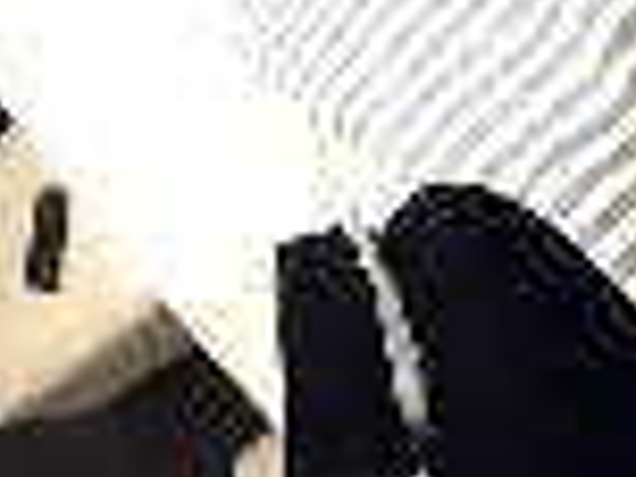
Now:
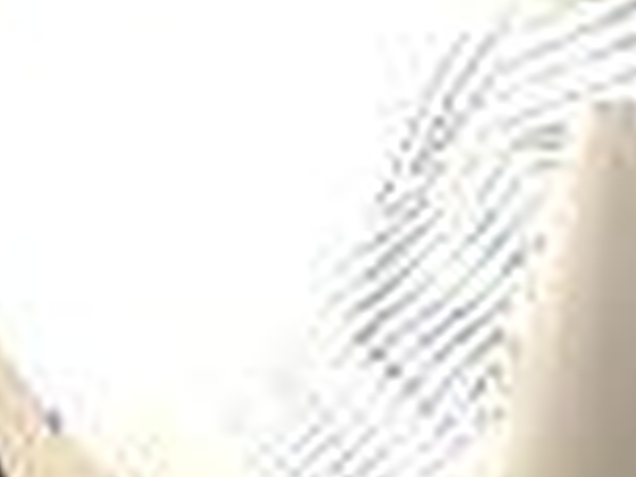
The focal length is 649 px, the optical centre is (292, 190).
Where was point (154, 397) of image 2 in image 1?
[133, 33]
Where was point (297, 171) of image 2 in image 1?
out of view
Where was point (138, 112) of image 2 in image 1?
out of view
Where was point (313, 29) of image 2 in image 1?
out of view
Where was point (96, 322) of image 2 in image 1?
out of view
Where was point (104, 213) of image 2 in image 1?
out of view
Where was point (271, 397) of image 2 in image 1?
out of view
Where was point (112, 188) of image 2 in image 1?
out of view
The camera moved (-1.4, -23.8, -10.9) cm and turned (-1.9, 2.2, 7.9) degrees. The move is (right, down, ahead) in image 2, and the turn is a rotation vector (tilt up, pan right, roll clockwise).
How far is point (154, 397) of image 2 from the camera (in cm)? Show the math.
In image 1: (133, 33)
Lens distortion: too large to triangulate
Depth ~ 45.6 cm
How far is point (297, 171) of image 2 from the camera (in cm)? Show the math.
In image 1: out of view, so can't triangulate
Depth ~ 38.1 cm
